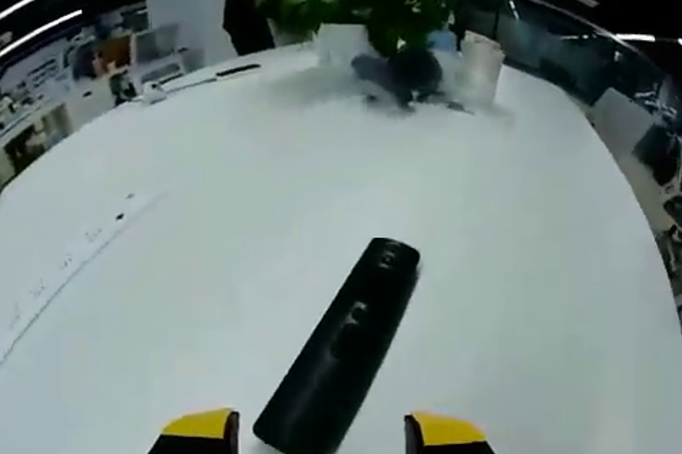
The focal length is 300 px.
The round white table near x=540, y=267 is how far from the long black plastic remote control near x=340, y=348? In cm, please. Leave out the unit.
18.6
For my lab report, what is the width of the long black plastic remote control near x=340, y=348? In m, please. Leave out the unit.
0.043
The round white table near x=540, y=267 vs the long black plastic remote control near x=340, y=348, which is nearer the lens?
long black plastic remote control
